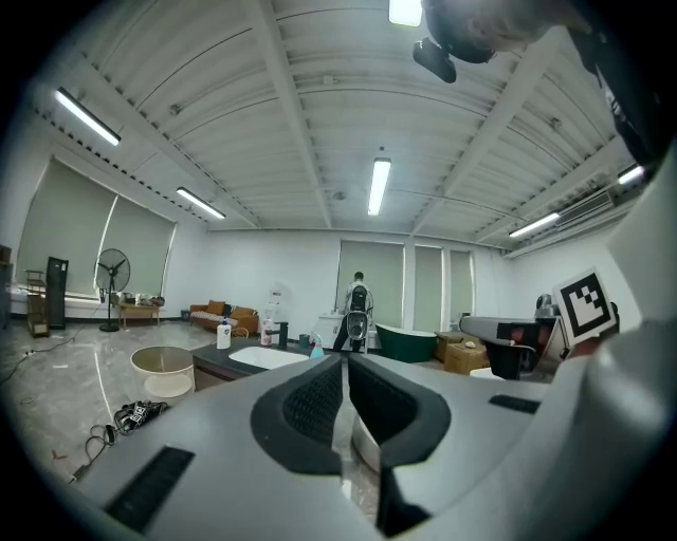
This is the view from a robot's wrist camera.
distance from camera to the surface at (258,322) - 341 centimeters
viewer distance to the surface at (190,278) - 338 centimeters
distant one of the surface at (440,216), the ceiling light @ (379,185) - The surface at (440,216)
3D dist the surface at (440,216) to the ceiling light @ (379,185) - 179 centimeters
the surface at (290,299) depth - 345 centimeters
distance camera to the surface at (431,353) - 262 centimeters
